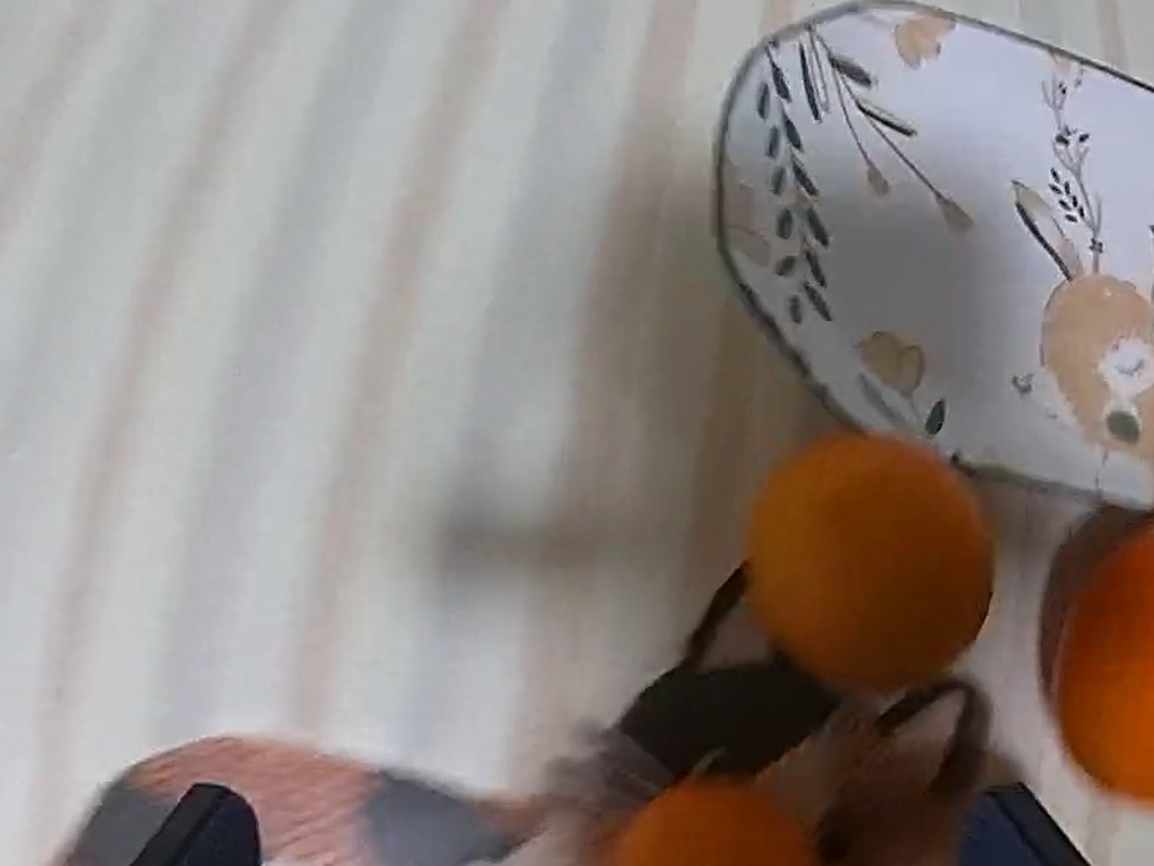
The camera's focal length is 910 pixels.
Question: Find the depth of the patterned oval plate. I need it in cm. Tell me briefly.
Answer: Measured from the camera, the patterned oval plate is 25.7 cm away.

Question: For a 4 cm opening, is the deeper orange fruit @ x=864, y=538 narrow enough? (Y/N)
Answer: N

